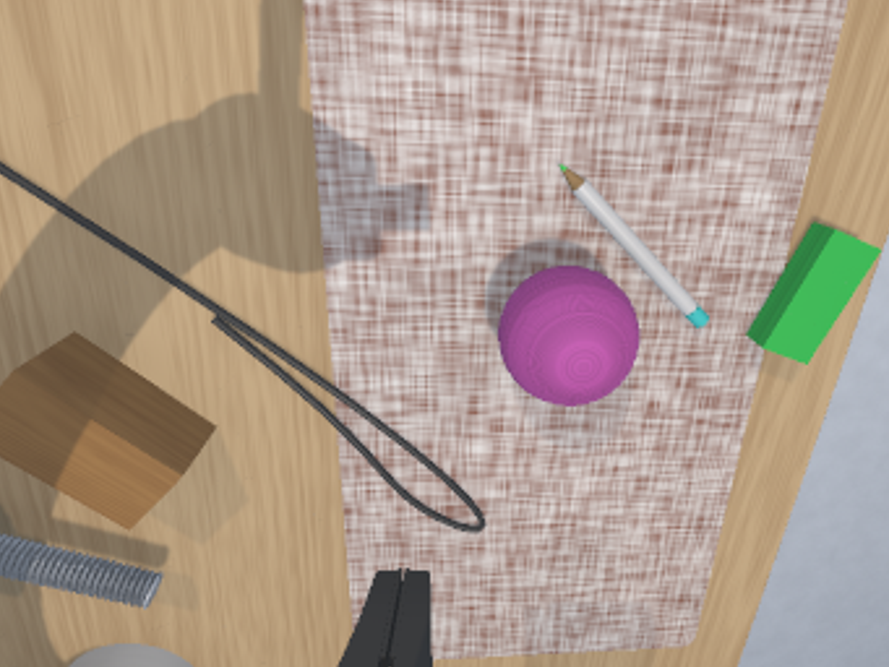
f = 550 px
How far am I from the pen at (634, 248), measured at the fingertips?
About 0.203 metres.

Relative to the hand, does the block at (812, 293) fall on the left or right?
Right.

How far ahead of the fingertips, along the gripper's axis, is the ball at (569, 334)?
0.124 metres forward.

